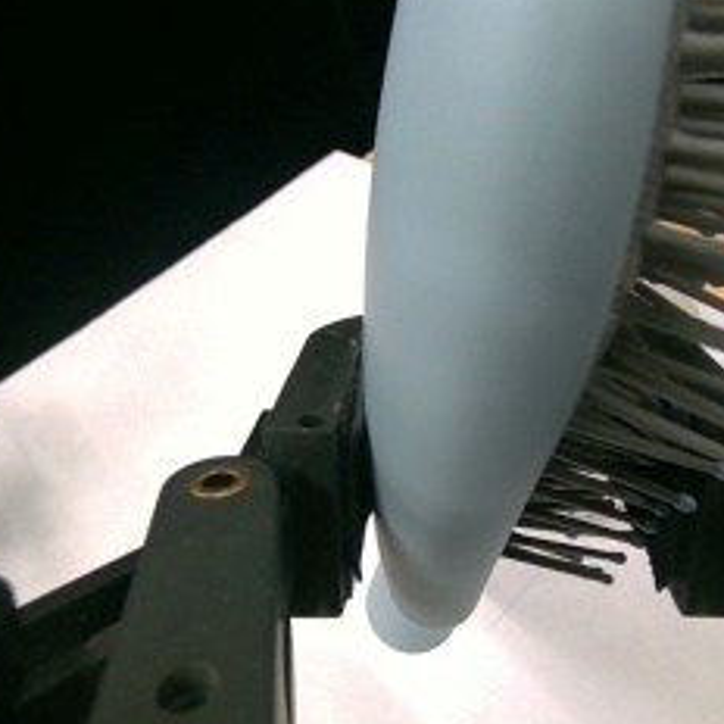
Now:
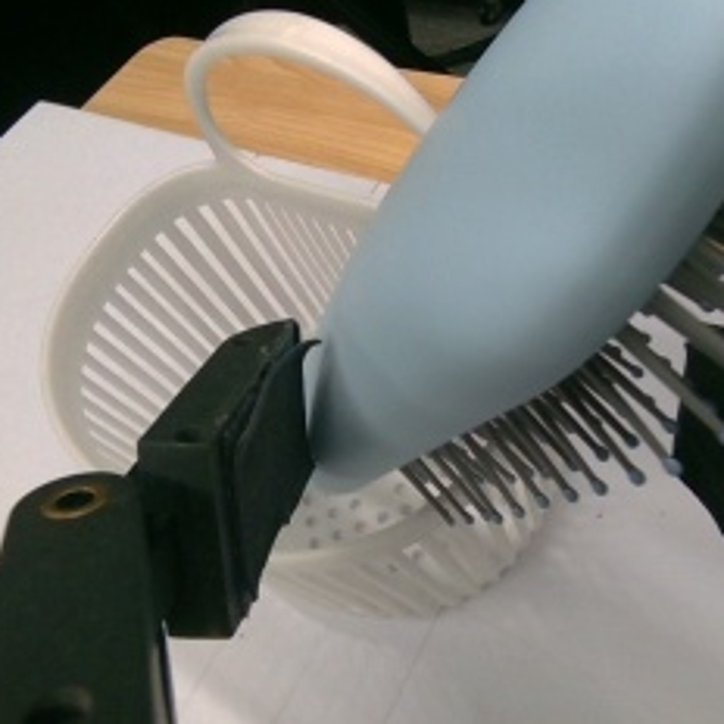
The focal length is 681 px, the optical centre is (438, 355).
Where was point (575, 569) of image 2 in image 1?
hidden
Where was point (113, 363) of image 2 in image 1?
hidden
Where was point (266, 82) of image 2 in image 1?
hidden
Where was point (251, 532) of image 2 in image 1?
on the gripper
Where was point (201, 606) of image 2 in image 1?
on the gripper
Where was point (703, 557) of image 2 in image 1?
out of view
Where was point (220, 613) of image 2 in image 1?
on the gripper
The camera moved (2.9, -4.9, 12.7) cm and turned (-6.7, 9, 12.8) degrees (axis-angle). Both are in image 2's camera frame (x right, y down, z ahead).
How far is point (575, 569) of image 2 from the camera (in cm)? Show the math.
In image 1: hidden, so can't triangulate
Depth ≈ 20.6 cm
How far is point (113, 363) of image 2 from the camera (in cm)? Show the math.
In image 1: hidden, so can't triangulate
Depth ≈ 19.7 cm
